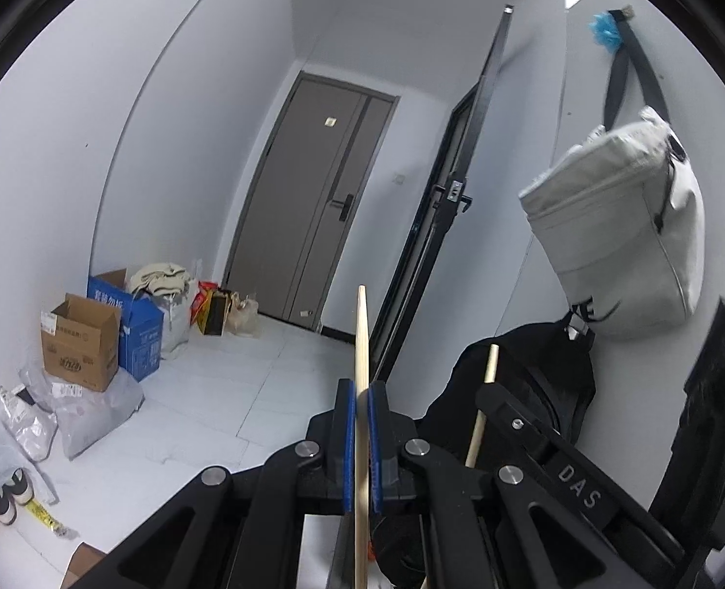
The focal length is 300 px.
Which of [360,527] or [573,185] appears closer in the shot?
[360,527]

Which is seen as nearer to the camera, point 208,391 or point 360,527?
point 360,527

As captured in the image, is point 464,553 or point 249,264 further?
point 249,264

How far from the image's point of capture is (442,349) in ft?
2.868

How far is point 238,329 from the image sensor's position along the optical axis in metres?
1.803

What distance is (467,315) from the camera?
793 millimetres

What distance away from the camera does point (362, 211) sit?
2169 mm

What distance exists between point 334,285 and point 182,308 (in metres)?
1.299

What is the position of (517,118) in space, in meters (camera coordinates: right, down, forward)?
(0.492, -0.575, 0.747)

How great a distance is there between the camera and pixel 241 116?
4.959 ft

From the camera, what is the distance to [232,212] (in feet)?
6.821

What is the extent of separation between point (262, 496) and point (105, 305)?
1.051 m

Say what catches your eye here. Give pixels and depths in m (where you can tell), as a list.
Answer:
- grey door [321,203]: 2.155 m
- chopstick [362,335]
- black backpack [529,374]: 0.296 m
- grey bag [618,227]

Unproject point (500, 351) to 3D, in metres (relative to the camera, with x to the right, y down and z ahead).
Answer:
(0.181, 0.072, 0.358)

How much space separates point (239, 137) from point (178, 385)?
1.526 meters

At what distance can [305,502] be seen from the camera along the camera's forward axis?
6.2 cm

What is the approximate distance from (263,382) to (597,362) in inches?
54.57

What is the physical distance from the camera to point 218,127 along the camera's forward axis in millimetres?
1329
